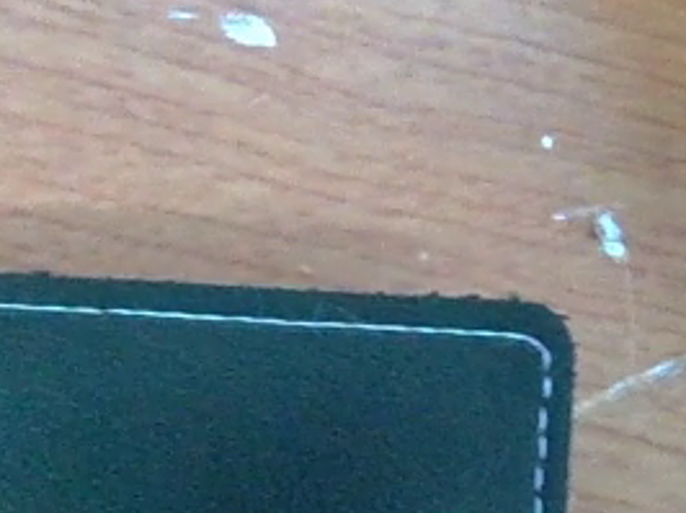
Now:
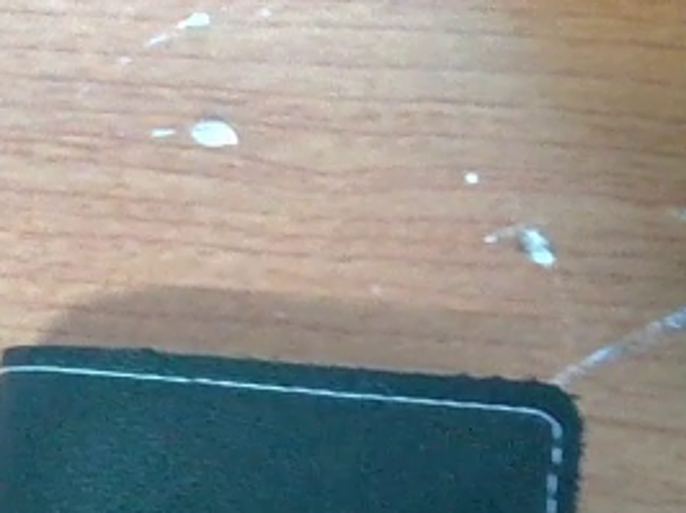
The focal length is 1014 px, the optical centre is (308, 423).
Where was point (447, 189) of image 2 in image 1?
[518, 149]
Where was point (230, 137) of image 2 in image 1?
[268, 38]
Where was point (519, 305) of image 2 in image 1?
[582, 299]
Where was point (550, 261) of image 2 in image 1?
[622, 254]
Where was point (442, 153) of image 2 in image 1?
[517, 106]
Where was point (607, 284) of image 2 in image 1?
[679, 290]
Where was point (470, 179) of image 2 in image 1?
[545, 142]
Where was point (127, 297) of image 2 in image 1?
[117, 217]
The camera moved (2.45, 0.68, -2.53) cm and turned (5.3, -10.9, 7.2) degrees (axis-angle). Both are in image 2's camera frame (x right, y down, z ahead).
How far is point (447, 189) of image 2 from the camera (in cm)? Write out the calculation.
Same point in image 1: (518, 149)
Lens distortion: small
Without the rotation = (518, 149) rotated by (-5.3, 10.9, -7.2) degrees = (690, 198)
Shift in x = 690 - 447 = 243 px
Pixels from centre = 690 - 308 = 382 px
Depth = (focal length · move right - pixels from centre · move ahead) / shift = (1014 · 2.45 - 382 · (-2.53)) / 243 = (2484.3 - (-966.46)) / 243 = 3450.76 / 243 = 14.2 cm
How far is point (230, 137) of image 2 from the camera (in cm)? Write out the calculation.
Same point in image 1: (268, 38)
Lens distortion: small
Without the rotation = (268, 38) rotated by (-5.3, 10.9, -7.2) degrees = (419, 136)
Shift in x = 419 - 230 = 189 px
Pixels from centre = 419 - 308 = 111 px
Depth = (focal length · move right - pixels from centre · move ahead) / shift = (1014 · 2.45 - 111 · (-2.53)) / 189 = (2484.3 - (-280.83)) / 189 = 2765.13 / 189 = 14.6 cm
